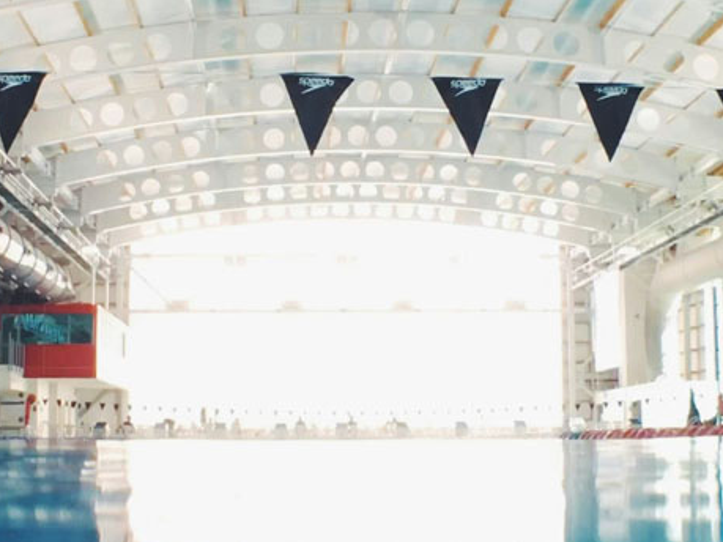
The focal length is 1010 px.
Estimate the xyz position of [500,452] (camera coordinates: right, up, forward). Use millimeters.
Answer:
(1268, -1673, 9142)

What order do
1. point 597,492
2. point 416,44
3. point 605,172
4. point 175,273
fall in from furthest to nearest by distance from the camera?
point 175,273 > point 605,172 > point 416,44 > point 597,492

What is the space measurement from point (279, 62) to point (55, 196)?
7432 millimetres

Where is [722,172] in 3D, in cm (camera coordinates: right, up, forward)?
(871, 234, 2477)

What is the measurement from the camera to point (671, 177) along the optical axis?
2556 centimetres

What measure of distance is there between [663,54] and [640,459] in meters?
13.6

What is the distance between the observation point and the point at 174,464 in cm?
652

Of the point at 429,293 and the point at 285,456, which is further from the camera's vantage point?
the point at 429,293

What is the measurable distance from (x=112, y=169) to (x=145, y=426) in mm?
17389

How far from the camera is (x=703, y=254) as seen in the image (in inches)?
1033

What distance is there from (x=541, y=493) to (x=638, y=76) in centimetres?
1757

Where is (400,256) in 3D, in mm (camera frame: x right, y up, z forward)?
(1518, 534, 39360)

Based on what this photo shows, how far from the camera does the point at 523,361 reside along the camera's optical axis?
39.3 metres

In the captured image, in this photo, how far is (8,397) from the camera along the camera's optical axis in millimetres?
33165

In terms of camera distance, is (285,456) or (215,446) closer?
(285,456)

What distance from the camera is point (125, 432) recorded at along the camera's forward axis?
3543 cm

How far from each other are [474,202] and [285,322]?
450 inches

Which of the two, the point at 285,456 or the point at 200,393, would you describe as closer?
the point at 285,456

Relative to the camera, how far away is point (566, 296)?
36.8 meters

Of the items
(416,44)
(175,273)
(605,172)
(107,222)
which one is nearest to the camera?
(416,44)

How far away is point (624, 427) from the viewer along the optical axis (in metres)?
32.5

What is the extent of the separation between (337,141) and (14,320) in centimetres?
1482

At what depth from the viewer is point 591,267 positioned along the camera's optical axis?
35441 millimetres
